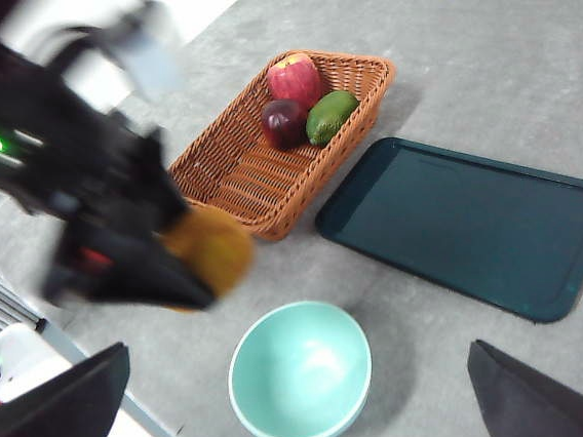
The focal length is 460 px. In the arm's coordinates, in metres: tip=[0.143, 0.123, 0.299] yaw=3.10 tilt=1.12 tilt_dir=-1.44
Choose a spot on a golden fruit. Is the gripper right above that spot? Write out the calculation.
Golden fruit: pixel (208, 251)
Going straight down, the gripper lands: below the picture
Gap right in the picture ~ -0.089 m
Gap up in the picture ~ 0.125 m
Picture right, in the arm's axes = (cos(yaw), sin(yaw)) = (cos(3.10), sin(3.10)) = (-0.999, 0.042)
Picture up, in the arm's axes = (-sin(yaw), cos(yaw)) = (-0.042, -0.999)
Move = gap right * picture right + gap up * picture up = -0.089 * (-0.999, 0.042) + 0.125 * (-0.042, -0.999) = (0.084, -0.129) m
New position = tip + move = (0.143, 0.123) + (0.084, -0.129) = (0.227, -0.006) m
Distance to move = sqrt(0.084**2 + (-0.129)**2) = 0.154 m
Lined up (within 0.02 m)? 0.154 >= 0.02, so no
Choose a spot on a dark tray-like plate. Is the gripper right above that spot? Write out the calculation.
Dark tray-like plate: pixel (470, 224)
Going straight down, the gripper lands: below the picture
Gap right in the picture ~ 0.087 m
Gap up in the picture ~ 0.263 m
Picture right, in the arm's axes = (cos(yaw), sin(yaw)) = (cos(3.10), sin(3.10)) = (-0.999, 0.042)
Picture up, in the arm's axes = (-sin(yaw), cos(yaw)) = (-0.042, -0.999)
Move = gap right * picture right + gap up * picture up = 0.087 * (-0.999, 0.042) + 0.263 * (-0.042, -0.999) = (-0.098, -0.259) m
New position = tip + move = (0.143, 0.123) + (-0.098, -0.259) = (0.045, -0.136) m
Distance to move = sqrt((-0.098)**2 + (-0.259)**2) = 0.277 m
Lined up (within 0.02 m)? 0.277 >= 0.02, so no
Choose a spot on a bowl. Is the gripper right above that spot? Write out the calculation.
Bowl: pixel (301, 371)
Going straight down, the gripper lands: below the picture
Gap right in the picture ~ -0.092 m
Gap up in the picture ~ 0.131 m
Picture right, in the arm's axes = (cos(yaw), sin(yaw)) = (cos(3.10), sin(3.10)) = (-0.999, 0.042)
Picture up, in the arm's axes = (-sin(yaw), cos(yaw)) = (-0.042, -0.999)
Move = gap right * picture right + gap up * picture up = -0.092 * (-0.999, 0.042) + 0.131 * (-0.042, -0.999) = (0.086, -0.135) m
New position = tip + move = (0.143, 0.123) + (0.086, -0.135) = (0.229, -0.012) m
Distance to move = sqrt(0.086**2 + (-0.135)**2) = 0.160 m
Lined up (within 0.02 m)? 0.160 >= 0.02, so no
